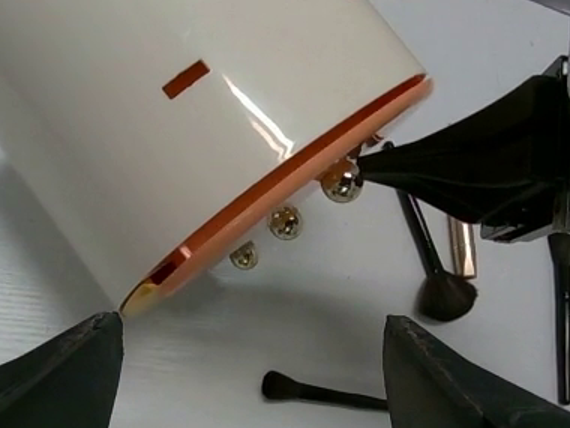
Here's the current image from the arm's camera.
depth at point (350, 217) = 0.571m.
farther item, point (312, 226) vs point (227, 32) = Point (312, 226).
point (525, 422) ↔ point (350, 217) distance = 0.494m.
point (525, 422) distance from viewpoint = 0.078m.
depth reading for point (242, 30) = 0.278m.
